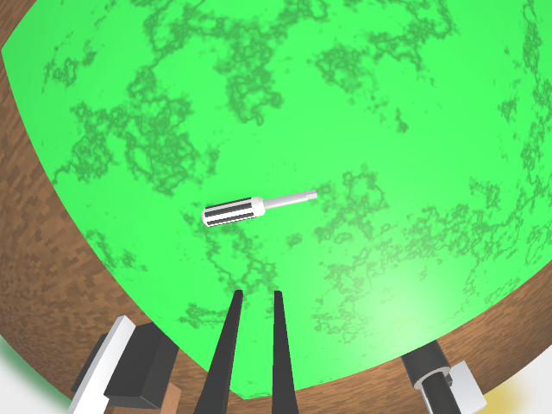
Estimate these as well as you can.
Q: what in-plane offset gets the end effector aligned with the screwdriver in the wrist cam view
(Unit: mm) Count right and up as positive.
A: (-15, +8)
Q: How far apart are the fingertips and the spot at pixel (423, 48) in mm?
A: 252
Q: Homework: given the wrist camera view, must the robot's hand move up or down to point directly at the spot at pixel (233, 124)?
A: up
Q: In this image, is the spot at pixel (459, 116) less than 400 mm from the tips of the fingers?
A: Yes
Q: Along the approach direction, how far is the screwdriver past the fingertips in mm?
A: 102
